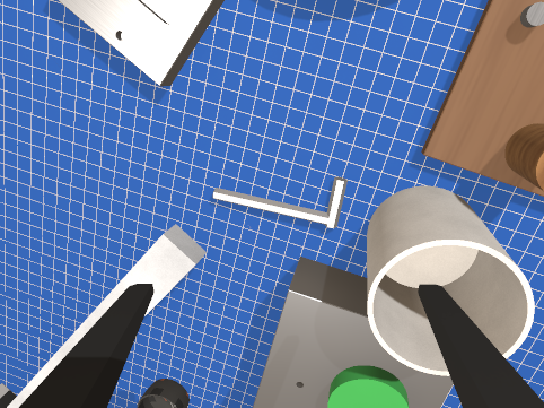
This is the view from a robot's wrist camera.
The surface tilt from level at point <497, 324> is 90 degrees.
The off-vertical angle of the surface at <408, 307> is 0 degrees.
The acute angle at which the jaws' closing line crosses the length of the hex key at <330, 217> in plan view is 9 degrees.
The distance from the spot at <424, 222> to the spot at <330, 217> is 75 millimetres.
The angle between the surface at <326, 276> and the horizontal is 90 degrees.
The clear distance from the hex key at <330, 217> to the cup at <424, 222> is 20 millimetres.
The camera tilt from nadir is 24 degrees.
